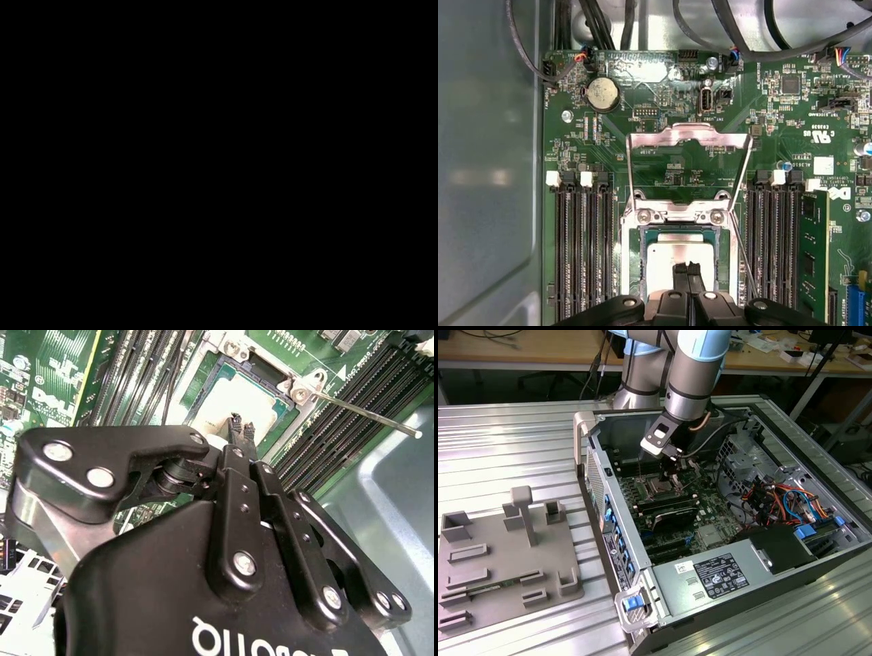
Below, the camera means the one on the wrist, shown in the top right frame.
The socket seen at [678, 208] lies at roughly 17 centimetres from the camera.
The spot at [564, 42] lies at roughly 20 centimetres from the camera.
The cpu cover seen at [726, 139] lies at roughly 14 centimetres from the camera.
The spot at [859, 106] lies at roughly 18 centimetres from the camera.
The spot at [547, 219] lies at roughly 18 centimetres from the camera.
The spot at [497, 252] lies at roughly 14 centimetres from the camera.
